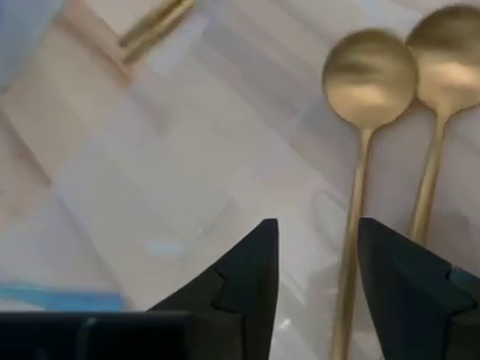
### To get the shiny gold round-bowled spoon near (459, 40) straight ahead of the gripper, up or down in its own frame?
Up

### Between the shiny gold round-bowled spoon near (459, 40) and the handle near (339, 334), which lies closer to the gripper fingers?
The handle

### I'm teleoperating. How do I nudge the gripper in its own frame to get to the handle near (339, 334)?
Right by 1.0 cm, down by 6.4 cm, forward by 2.7 cm

